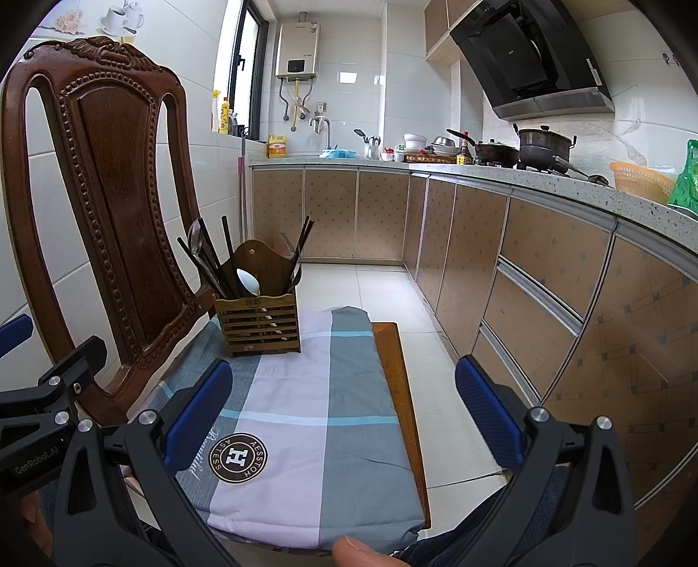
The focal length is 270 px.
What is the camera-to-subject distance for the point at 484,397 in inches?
3.14

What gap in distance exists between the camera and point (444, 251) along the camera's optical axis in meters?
1.205

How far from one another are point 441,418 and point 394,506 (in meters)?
0.679

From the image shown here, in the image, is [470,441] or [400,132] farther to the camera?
[400,132]

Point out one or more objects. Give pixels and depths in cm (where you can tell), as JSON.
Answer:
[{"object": "slatted wooden utensil holder", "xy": [258, 322], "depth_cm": 43.3}, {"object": "orange basket", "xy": [641, 181]}, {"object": "white spoon", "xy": [248, 281], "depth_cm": 39.9}]

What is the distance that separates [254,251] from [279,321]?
127 mm

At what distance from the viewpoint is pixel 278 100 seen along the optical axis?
1893mm

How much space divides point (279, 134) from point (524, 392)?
2420mm

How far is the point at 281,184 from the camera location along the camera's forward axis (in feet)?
5.821

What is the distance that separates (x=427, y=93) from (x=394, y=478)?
7.481ft

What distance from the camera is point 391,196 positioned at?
182.2 centimetres

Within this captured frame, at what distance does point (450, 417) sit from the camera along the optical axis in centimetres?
79.7

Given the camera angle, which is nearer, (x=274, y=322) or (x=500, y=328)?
(x=274, y=322)

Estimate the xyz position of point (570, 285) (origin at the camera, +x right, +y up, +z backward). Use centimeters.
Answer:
(49.2, -0.4, -43.7)

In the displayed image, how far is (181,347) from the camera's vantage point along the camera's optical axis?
0.457 m

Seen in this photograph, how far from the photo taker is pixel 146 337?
0.315 m

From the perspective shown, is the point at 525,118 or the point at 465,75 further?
the point at 465,75

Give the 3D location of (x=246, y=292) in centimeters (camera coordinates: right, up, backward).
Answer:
(-16.0, -1.4, -41.2)
